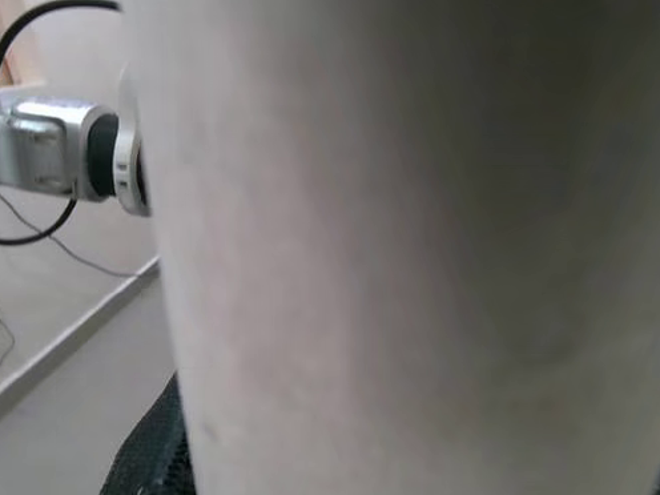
In this picture, how far from the camera is the white leg seen at (445, 257), in mm? 50 mm.
Point (334, 367) is how far from the camera, in mm? 56 mm.
the depth at point (571, 210), in mm? 48 mm.
Point (280, 133) and the white leg seen at (445, 257): distance, in mm? 19 mm.
Camera-to-point (280, 133) range, in mm? 49 mm.
Distance of point (216, 362) from the lens, in mm? 60 mm.
